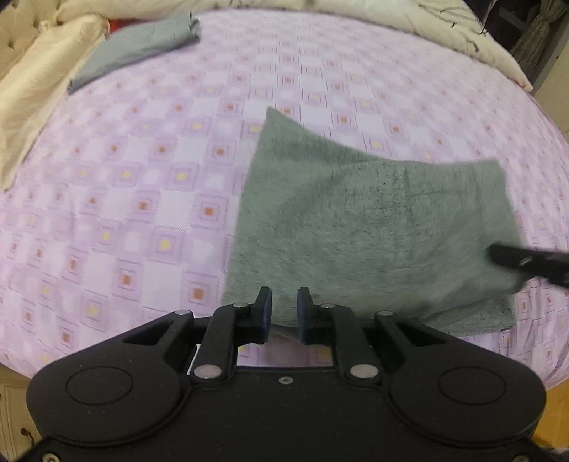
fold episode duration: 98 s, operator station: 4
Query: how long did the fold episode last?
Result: The fold episode lasted 98 s.
Query: Pixel (132, 157) — depth in mm?
Result: 257 millimetres
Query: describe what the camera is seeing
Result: A partly folded grey garment lies on a patterned bedsheet, with a black gripper in the foreground, another blurry dark gripper at the right, and a folded grey cloth near the top left.
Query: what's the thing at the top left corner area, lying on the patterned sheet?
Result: It's a folded piece of grey cloth.
Query: Tell me the distance from the viewpoint to the purple patterned bedsheet @ (142, 198). Answer in mm.
Result: 233 millimetres
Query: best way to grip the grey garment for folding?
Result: pinch an edge and lift gently
Query: Depth-wise, pixel (179, 349) or the grey pants @ (373, 231): which comes first?
Result: Pixel (179, 349)
